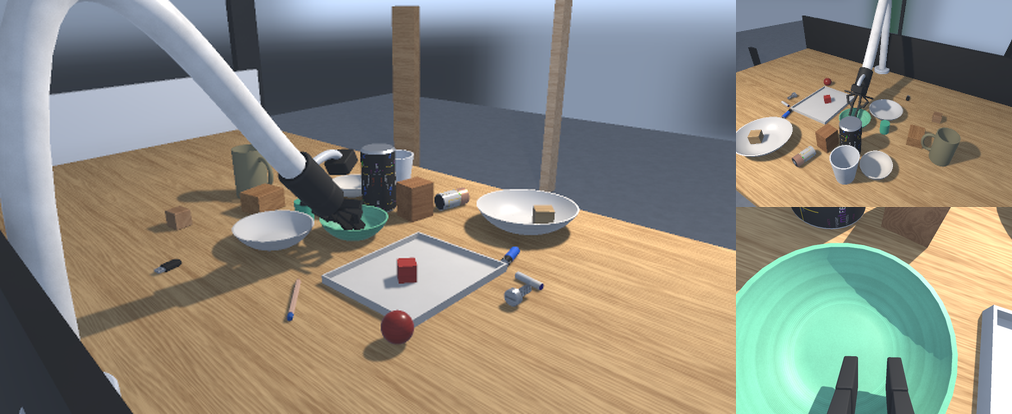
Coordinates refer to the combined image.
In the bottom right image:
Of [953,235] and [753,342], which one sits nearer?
[753,342]

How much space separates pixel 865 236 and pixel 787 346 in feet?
0.36

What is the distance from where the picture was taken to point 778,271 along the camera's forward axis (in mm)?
107

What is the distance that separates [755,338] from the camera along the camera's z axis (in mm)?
102

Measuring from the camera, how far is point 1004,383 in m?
0.13

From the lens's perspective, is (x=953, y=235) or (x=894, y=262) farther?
(x=953, y=235)

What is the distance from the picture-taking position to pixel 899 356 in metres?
0.12

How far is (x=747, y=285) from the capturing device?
9.8 cm

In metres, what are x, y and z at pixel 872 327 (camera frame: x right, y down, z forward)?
(-0.001, 0.011, 0.129)

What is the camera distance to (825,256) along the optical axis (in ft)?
0.39

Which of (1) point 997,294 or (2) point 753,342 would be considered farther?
(1) point 997,294

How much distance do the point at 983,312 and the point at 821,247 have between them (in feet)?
0.42

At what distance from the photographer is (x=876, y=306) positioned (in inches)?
5.23

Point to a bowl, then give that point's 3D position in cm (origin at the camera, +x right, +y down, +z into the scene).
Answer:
(836, 322), at (-2.6, 0.8, 12.7)

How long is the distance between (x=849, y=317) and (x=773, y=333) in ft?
0.15

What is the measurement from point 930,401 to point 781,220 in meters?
0.17

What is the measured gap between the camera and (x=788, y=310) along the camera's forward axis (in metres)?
0.12

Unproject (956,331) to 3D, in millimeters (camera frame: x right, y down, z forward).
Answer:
(61, 16, 141)
